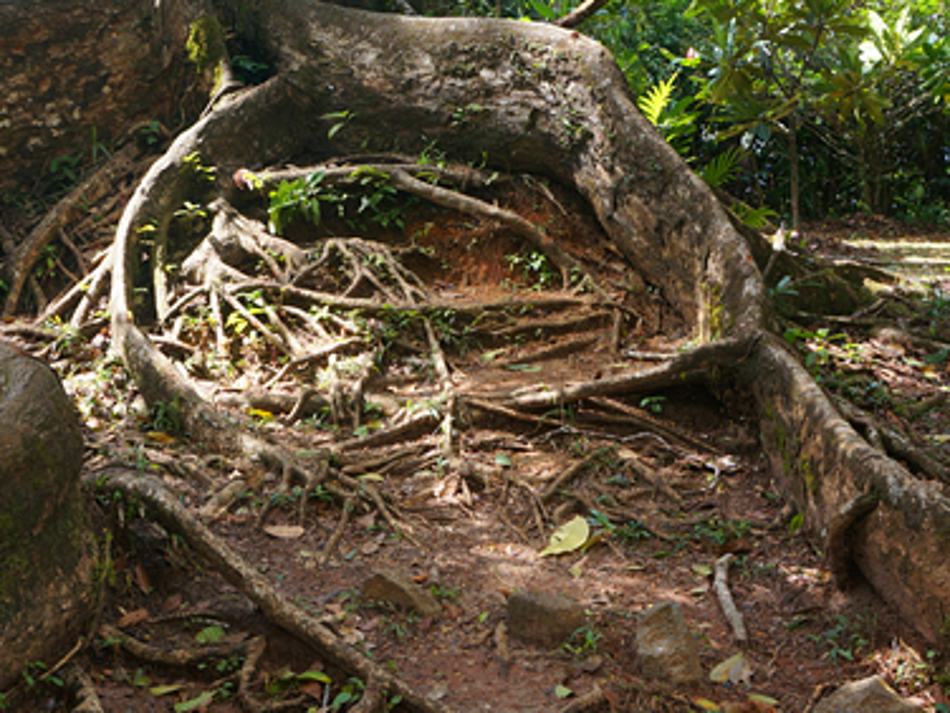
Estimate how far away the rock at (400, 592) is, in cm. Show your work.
Endpoints: (361, 587), (440, 608)
Actual size: about 24.8 cm
Size in the image = sqrt((440 - 361)^2 + (608 - 587)^2) = 82 px
Focal length: about 1140 px
Distance from the camera = focal length * actual size / size in the image = 1140 * 24.8 / 82 = 344.8 cm
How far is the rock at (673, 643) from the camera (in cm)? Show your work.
Endpoints: (669, 601), (670, 685)
Actual size: about 23.3 cm
Size in the image = sqrt((670 - 669)^2 + (685 - 601)^2) = 84 px
Distance from the camera = focal length * actual size / size in the image = 1140 * 23.3 / 84 = 316.2 cm
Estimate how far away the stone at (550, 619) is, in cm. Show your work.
Endpoints: (505, 620), (585, 620)
Actual size: about 23.2 cm
Size in the image = 585 - 505 = 80 px
Distance from the camera = focal length * actual size / size in the image = 1140 * 23.2 / 80 = 330.6 cm
